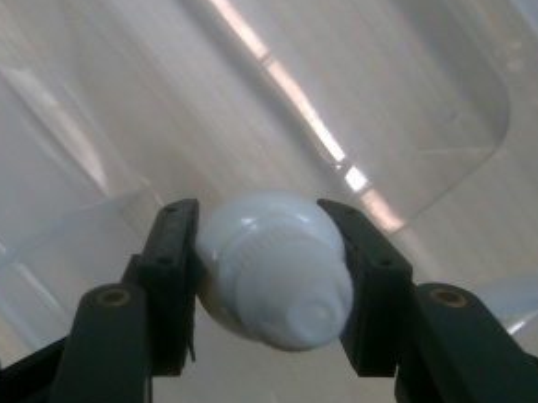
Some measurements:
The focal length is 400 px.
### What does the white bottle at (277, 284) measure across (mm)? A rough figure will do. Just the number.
27

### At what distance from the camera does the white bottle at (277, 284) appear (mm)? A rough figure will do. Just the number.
67

